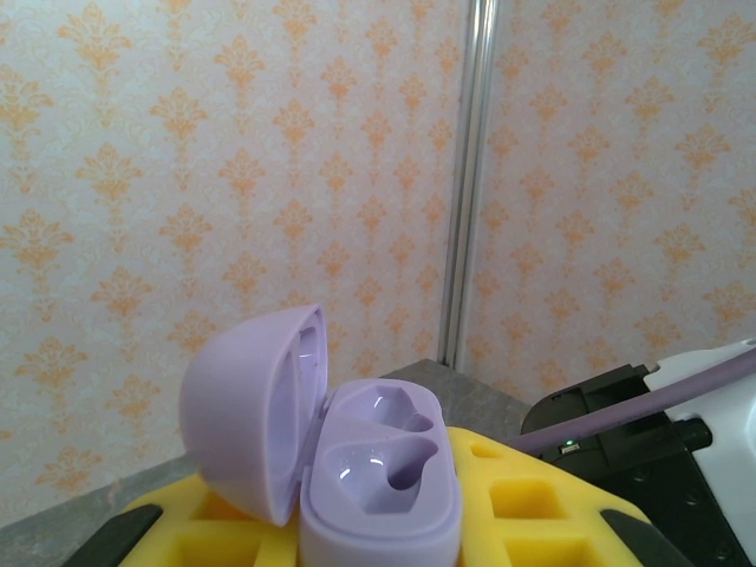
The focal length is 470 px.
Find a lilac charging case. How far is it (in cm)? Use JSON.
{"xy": [378, 473], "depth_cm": 6.6}
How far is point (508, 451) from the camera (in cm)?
7.5
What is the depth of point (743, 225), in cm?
55.9
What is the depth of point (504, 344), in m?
0.834
